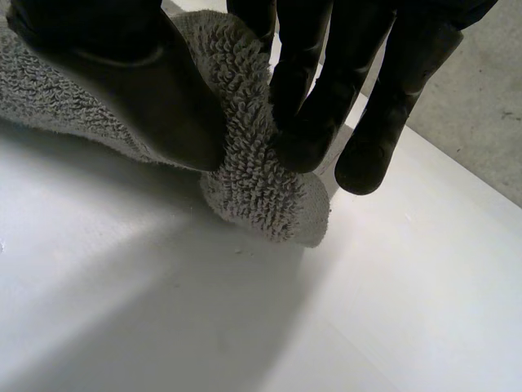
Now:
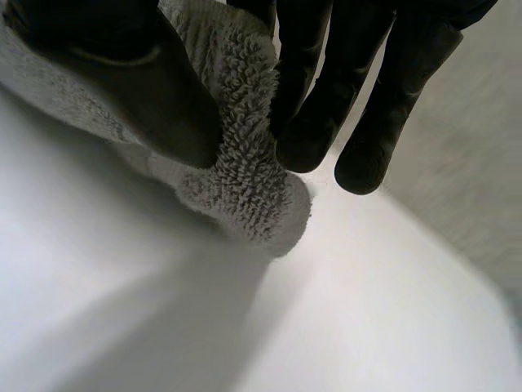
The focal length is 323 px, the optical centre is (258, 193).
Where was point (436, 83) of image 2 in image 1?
[501, 17]
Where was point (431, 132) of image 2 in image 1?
[494, 76]
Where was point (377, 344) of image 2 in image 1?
[459, 294]
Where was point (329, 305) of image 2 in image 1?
[402, 253]
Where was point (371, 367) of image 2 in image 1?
[458, 316]
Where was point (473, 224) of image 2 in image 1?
out of view
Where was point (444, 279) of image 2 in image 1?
[517, 234]
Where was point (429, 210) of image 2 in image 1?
[490, 164]
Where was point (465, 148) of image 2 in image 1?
out of view
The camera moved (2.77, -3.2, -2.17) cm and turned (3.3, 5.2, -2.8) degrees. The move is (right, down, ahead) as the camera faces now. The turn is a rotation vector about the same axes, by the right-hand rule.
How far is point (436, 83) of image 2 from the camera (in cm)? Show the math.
Same point in image 1: (501, 17)
Lens distortion: small
With the camera's turn undone = (501, 17) rotated by (-3.3, -5.2, 2.8) degrees = (459, 60)
Shift in x = 459 - 436 = 23 px
Pixels from centre = 459 - 258 = 201 px
Depth = (focal length × move right - pixels from centre × move ahead) / shift = (323 × 2.77 - 201 × (-2.17)) / 23 = (894.71 - (-436.17)) / 23 = 1330.88 / 23 = 57.9 cm
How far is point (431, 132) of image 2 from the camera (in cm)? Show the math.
Same point in image 1: (494, 76)
Lens distortion: small
With the camera's turn undone = (494, 76) rotated by (-3.3, -5.2, 2.8) degrees = (453, 113)
Shift in x = 453 - 431 = 22 px
Pixels from centre = 453 - 258 = 195 px
Depth = (focal length × move right - pixels from centre × move ahead) / shift = (323 × 2.77 - 195 × (-2.17)) / 22 = (894.71 - (-423.15)) / 22 = 1317.86 / 22 = 59.9 cm
